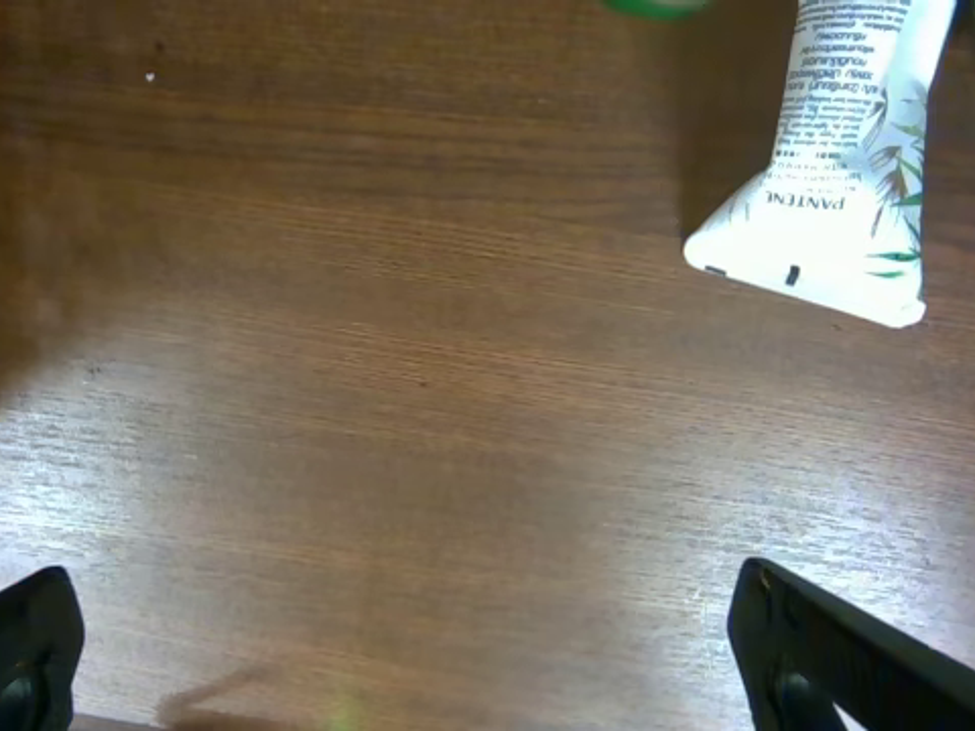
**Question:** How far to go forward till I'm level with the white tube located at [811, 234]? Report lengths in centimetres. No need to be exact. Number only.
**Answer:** 13

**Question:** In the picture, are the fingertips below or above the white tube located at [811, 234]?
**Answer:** below

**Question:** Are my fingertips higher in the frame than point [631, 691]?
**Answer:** yes

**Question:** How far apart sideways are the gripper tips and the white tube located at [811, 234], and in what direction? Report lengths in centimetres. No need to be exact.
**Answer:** 13 right

